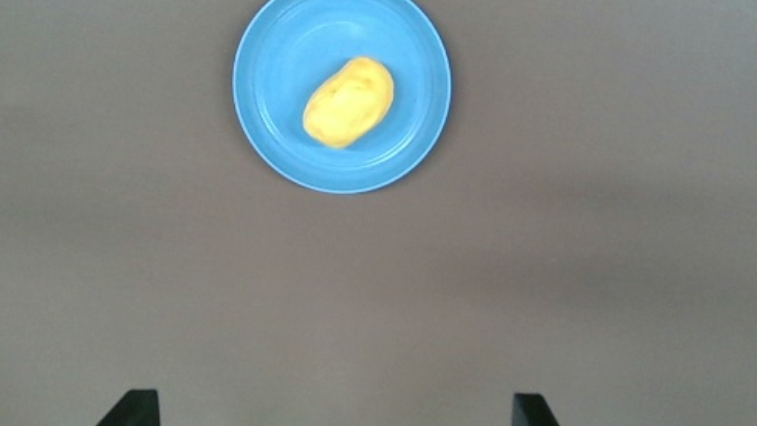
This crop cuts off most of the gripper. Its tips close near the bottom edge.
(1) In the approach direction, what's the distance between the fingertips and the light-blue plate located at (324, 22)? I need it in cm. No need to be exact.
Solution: About 41 cm.
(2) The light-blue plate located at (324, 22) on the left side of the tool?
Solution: Yes
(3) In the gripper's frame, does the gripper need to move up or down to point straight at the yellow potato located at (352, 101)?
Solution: Up.
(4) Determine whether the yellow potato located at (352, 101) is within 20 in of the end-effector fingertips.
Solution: Yes
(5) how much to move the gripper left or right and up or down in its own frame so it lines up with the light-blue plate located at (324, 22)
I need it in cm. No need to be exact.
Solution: Left: 4 cm; up: 17 cm.
